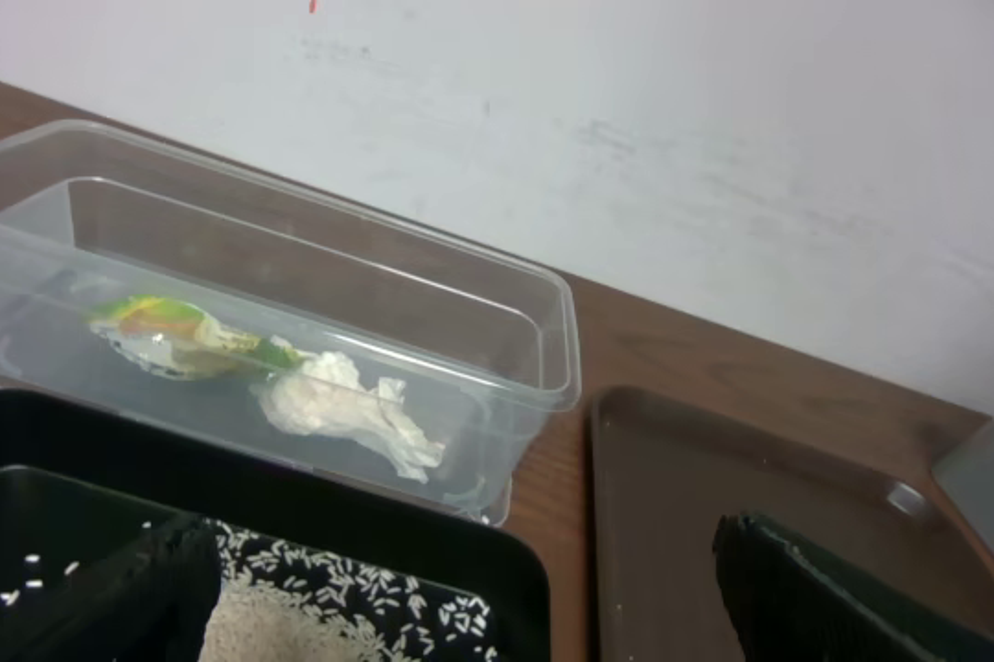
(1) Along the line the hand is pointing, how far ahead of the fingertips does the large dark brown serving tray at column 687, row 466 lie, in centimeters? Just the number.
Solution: 26.8
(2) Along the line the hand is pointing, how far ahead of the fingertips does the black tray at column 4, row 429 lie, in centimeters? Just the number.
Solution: 14.4
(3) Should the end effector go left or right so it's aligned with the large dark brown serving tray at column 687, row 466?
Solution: right
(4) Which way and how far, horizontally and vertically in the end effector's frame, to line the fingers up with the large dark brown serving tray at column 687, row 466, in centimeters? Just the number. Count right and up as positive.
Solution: (15.8, -20.0)
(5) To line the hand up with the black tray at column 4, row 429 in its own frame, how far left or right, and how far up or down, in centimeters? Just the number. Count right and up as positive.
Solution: (-20.3, -8.2)
